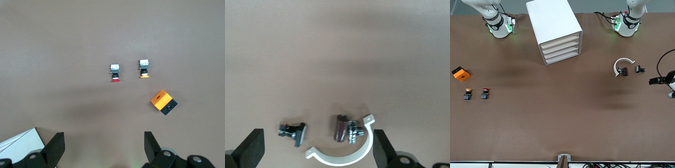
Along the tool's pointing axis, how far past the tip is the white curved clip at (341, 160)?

Approx. 30.8 centimeters.

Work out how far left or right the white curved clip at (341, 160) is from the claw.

Right by 3.9 centimeters.

